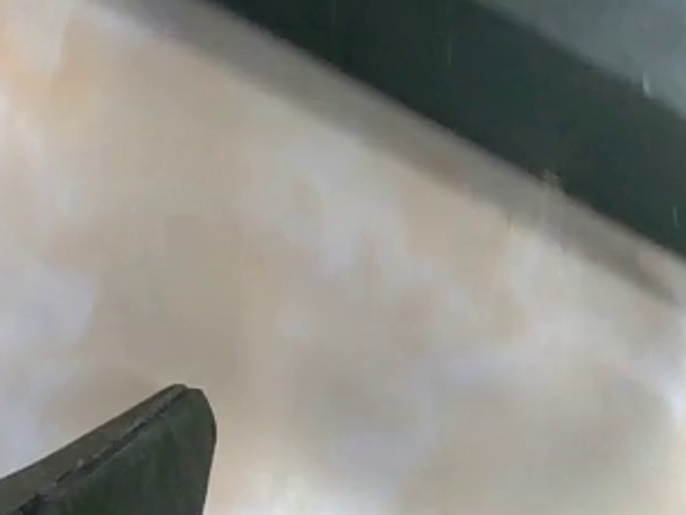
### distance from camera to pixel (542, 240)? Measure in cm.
approx. 17.1 cm

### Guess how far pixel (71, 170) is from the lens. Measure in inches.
approx. 6.9 in

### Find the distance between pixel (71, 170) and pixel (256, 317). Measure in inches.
approx. 1.6 in

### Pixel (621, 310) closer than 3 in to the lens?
no

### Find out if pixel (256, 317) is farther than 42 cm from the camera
no

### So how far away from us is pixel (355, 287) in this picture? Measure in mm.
approx. 174 mm

